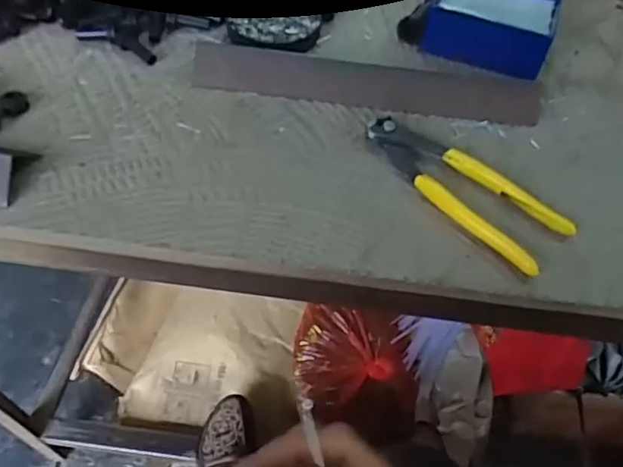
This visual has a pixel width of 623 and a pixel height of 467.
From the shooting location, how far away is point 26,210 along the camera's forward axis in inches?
15.00

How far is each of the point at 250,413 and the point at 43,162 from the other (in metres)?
0.618

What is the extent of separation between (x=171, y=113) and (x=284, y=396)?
2.229ft

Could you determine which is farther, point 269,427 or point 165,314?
point 165,314

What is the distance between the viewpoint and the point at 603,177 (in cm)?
42.8

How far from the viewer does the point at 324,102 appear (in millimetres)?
465

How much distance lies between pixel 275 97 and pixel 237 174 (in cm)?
9.3

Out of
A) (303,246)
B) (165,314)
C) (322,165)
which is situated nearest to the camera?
(303,246)

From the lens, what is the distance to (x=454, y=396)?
108.1 centimetres

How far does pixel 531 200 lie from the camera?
0.386m

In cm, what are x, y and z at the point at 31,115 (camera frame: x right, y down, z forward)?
(-21.5, -9.1, 43.9)

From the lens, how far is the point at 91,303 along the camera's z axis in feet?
3.639

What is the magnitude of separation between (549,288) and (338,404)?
69.6cm

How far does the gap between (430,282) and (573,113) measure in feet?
0.751

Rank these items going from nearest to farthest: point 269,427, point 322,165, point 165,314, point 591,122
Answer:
point 322,165
point 591,122
point 269,427
point 165,314

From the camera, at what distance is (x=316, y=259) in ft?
1.199

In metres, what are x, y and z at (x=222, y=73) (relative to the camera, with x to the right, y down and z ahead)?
(-0.074, -0.134, 0.469)

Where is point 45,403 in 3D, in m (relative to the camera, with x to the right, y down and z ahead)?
(-0.444, 0.285, 0.954)

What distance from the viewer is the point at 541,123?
0.461 meters

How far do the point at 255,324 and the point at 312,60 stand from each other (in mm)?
698

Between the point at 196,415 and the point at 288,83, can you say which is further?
the point at 196,415

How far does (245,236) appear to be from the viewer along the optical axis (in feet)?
1.229

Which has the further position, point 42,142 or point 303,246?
point 42,142
